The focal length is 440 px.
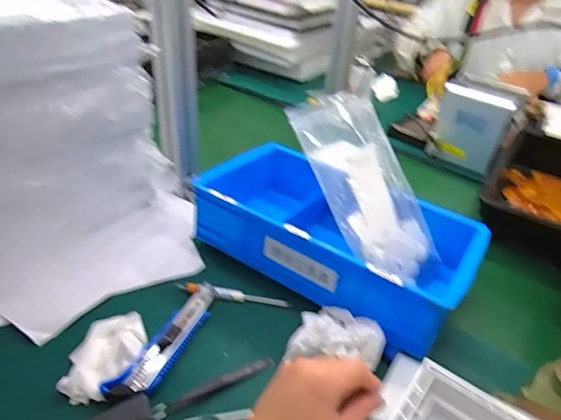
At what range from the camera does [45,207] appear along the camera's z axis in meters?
0.522

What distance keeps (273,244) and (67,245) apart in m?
0.267

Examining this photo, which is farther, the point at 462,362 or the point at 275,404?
the point at 462,362

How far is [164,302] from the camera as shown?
1.786ft

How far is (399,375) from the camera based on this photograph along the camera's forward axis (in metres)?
0.436

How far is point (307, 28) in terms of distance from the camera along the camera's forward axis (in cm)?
107.9

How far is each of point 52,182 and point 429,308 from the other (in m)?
0.449

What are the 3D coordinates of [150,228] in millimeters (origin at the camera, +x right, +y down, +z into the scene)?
(-184, 27, 623)

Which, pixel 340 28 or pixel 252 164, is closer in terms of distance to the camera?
pixel 252 164

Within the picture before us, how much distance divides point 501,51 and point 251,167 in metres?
0.914

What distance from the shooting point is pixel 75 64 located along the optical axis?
1.564ft

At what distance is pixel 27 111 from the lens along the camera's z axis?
461 millimetres

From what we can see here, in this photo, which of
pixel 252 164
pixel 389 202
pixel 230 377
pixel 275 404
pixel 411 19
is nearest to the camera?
pixel 275 404

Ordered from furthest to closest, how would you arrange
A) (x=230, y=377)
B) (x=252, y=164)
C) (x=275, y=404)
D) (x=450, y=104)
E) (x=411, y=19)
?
(x=411, y=19), (x=450, y=104), (x=252, y=164), (x=230, y=377), (x=275, y=404)

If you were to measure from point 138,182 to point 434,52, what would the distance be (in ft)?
2.789

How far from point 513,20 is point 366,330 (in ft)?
3.472

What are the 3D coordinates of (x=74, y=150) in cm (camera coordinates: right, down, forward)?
(-23.9, -7.0, 51.0)

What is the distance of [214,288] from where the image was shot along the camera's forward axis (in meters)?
0.540

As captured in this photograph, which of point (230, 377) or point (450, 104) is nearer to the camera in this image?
point (230, 377)

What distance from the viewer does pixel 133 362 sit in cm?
44.7

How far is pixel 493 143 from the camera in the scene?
2.569 ft

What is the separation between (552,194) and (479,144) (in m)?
0.147

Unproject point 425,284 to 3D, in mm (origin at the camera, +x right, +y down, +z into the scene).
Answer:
(186, 95, 563)
